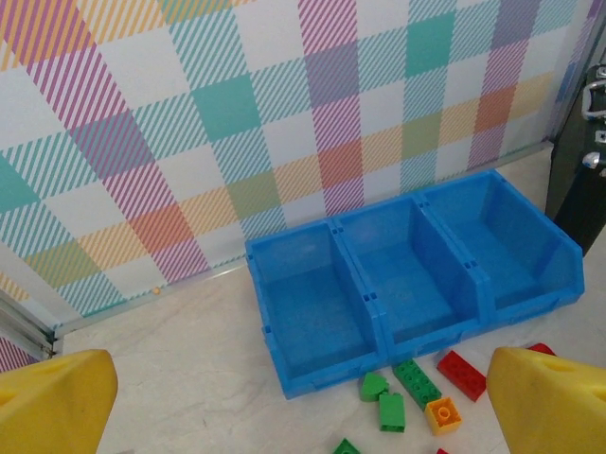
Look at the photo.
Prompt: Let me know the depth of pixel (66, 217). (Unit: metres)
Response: ~0.580 m

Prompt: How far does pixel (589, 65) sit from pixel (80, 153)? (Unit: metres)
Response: ~0.959 m

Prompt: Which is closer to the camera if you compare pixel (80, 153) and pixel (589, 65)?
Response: pixel (80, 153)

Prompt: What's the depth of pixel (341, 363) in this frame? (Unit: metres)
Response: ~0.515 m

